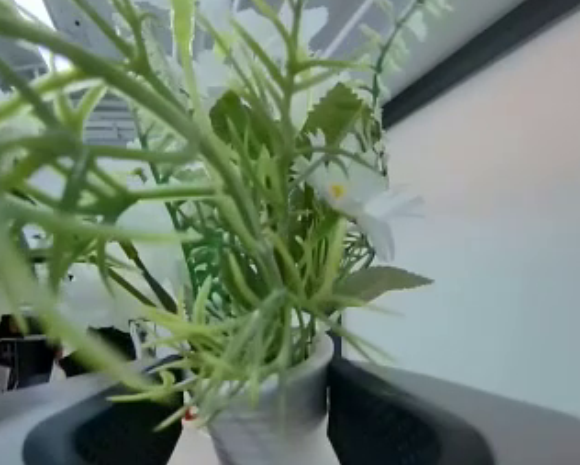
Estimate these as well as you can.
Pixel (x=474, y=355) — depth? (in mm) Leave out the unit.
750

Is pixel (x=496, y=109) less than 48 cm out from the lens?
Nope

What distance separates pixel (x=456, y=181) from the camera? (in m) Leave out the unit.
0.828

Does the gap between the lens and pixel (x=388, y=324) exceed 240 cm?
Nope

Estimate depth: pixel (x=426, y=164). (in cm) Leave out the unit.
93.9

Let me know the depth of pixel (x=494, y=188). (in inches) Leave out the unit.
27.8

